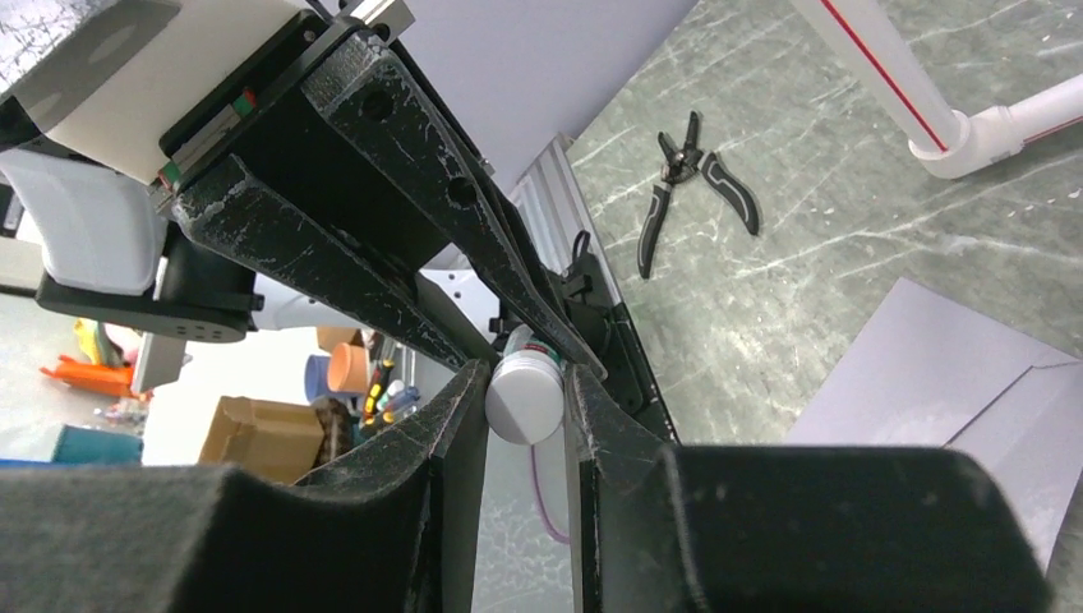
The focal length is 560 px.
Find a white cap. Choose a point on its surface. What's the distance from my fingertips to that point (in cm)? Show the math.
Where the fingertips would meet: pixel (530, 373), depth ≈ 14.9 cm
White cap: pixel (524, 399), depth ≈ 13.5 cm
Forward = object depth - fingertip depth = 13.5 - 14.9 = -1.4 cm
Right of the fingertips ≈ -0.1 cm
Down from the fingertips ≈ 0.4 cm
Straight-line distance = √(forward² + right² + down²) = √((-1.4)² + (-0.1)² + 0.4²) = 1.5 cm
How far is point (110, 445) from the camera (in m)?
2.301
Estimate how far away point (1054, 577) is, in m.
0.300
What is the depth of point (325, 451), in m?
1.492
